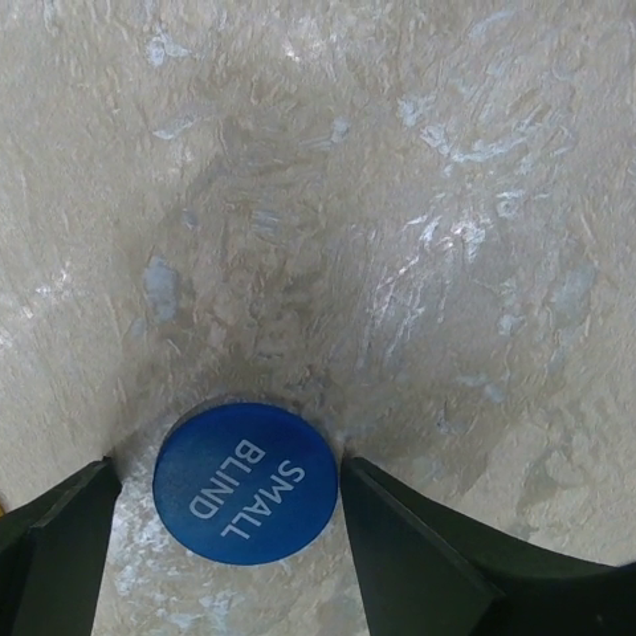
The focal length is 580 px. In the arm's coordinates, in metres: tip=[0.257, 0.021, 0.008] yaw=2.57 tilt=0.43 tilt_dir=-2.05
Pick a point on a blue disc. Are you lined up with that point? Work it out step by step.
Blue disc: pixel (248, 477)
Spot straight below the gripper: (227, 467)
Gap right in the picture ≈ 0.006 m
Gap up in the picture ≈ -0.001 m
Picture right, in the arm's axes = (cos(yaw), sin(yaw)) = (cos(2.57), sin(2.57)) = (-0.841, 0.541)
Picture up, in the arm's axes = (-sin(yaw), cos(yaw)) = (-0.541, -0.841)
Move = gap right × picture right + gap up × picture up = 0.006 × (-0.841, 0.541) + (-0.001) × (-0.541, -0.841) = (-0.005, 0.004) m
Goal = tip + move = (0.257, 0.021) + (-0.005, 0.004) = (0.252, 0.025) m
Distance to move = √((-0.005)² + 0.004²) = 0.006 m
Lined up (within 0.02 m)? 0.006 < 0.02, so yes
